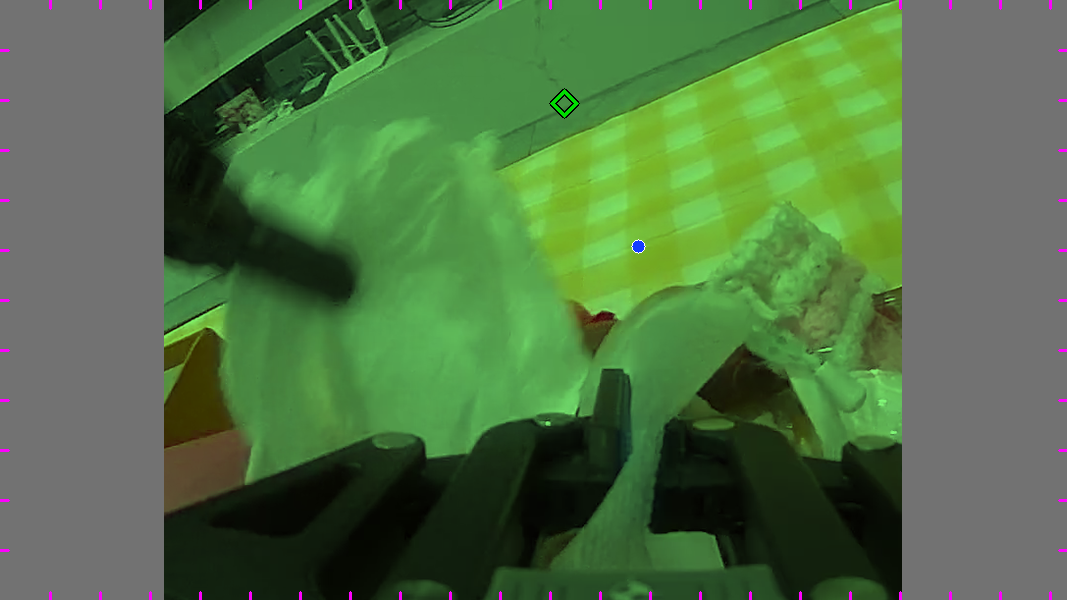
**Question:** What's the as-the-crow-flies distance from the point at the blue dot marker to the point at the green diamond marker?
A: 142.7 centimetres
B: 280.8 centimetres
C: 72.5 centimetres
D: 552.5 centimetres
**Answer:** A

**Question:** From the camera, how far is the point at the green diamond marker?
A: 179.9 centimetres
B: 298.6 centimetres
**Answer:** A

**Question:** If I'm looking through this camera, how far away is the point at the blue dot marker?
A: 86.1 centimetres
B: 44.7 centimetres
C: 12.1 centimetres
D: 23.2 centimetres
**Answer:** B

